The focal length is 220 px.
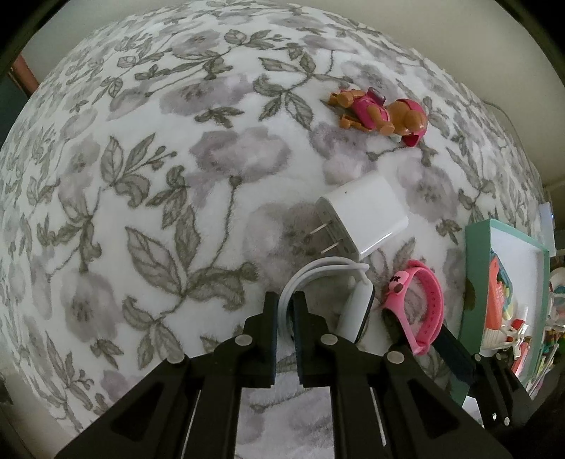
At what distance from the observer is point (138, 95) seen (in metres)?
0.139

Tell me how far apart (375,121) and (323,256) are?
0.105 metres

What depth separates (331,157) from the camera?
0.143 metres

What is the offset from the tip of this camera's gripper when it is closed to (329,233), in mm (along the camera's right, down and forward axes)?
(31, -40, 4)

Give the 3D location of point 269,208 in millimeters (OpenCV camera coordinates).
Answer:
(-7, -21, 134)

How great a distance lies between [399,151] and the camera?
15.1 cm

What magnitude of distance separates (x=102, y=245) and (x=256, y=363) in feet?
0.442

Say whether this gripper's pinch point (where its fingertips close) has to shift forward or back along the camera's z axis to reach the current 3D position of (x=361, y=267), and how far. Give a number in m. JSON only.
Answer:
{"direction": "back", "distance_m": 0.019}

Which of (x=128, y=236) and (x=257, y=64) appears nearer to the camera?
(x=128, y=236)

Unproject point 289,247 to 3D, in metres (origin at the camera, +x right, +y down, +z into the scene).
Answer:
(0.005, 0.003, 0.131)

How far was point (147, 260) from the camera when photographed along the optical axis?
12.1 cm

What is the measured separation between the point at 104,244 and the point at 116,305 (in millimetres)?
44

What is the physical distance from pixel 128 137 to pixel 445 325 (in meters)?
0.308

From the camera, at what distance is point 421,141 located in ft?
0.514

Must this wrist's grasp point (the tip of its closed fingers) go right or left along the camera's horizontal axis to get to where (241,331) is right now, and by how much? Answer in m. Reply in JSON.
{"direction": "left", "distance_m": 0.024}

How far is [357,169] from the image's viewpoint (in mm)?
144

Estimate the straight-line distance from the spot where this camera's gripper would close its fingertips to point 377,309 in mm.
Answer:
66

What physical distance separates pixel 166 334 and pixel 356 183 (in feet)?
0.485

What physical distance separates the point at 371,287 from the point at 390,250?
48 mm

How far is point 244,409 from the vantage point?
0.112 meters

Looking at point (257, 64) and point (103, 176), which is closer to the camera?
point (103, 176)

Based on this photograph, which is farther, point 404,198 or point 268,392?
point 404,198

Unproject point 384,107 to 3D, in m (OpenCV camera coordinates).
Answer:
(0.082, -0.107, 0.134)

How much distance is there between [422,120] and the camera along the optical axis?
0.396ft

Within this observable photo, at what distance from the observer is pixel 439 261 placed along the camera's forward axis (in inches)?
5.57
